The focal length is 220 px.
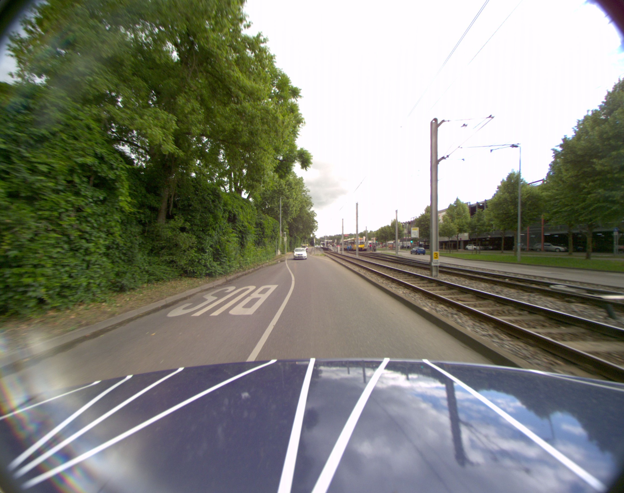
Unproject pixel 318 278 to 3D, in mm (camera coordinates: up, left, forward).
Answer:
(-1487, -287, 11082)

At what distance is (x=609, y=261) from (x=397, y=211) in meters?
21.8

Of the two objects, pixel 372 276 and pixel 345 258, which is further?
pixel 345 258

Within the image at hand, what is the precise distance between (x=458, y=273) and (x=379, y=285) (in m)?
7.20

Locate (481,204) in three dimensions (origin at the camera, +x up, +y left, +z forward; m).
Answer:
(9.71, -36.52, 47.50)

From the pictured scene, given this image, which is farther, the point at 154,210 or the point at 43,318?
the point at 154,210

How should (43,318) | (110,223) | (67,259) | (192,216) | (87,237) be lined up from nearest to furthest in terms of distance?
1. (43,318)
2. (67,259)
3. (87,237)
4. (110,223)
5. (192,216)

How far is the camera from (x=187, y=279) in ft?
31.0

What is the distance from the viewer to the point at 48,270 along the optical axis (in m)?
4.24

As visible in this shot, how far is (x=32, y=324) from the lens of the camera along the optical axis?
4043 millimetres

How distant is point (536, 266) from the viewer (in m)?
19.0

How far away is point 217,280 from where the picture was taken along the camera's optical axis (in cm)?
1029

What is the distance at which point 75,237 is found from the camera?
480cm

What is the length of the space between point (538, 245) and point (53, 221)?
53.3 metres

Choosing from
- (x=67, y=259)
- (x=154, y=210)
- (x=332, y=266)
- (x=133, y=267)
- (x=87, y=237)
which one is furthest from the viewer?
(x=332, y=266)

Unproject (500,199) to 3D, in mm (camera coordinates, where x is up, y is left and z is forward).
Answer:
(6012, -22820, 26691)

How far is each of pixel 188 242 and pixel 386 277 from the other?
9.20 metres

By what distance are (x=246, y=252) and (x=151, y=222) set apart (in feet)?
24.4

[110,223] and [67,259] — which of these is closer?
[67,259]

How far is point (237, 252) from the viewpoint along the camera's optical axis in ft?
44.8

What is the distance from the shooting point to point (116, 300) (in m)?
6.25

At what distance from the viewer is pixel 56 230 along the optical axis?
4.32 m

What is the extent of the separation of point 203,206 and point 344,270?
8.78 metres
